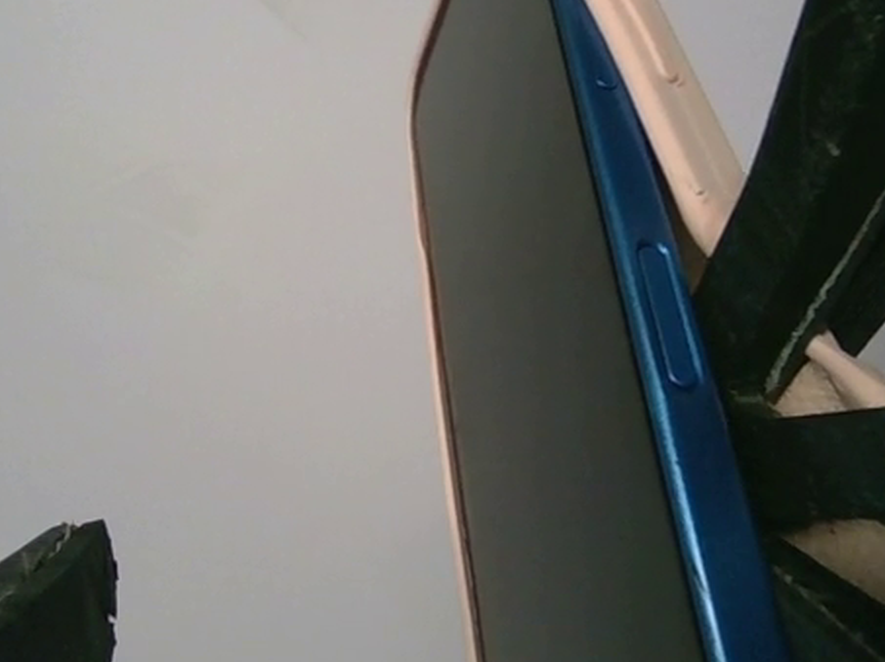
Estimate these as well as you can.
- Forward gap along the gripper's axis between gripper tips and the case near x=659, y=51, in cm? Digits only.
= 3.5
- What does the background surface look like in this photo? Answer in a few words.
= A plain, pale grey surface
- Compute the x-y correction (gripper frame, no approach) needed to point the gripper at the case near x=659, y=51. (Unit: cm)
= right: 3.2, then up: 5.1
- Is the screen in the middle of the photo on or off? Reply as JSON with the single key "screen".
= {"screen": "off"}
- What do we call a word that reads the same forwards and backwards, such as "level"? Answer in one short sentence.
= It is called a palindrome.
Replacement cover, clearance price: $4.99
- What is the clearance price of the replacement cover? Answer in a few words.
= $4.99
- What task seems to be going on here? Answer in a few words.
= Fitting or removing a phone case
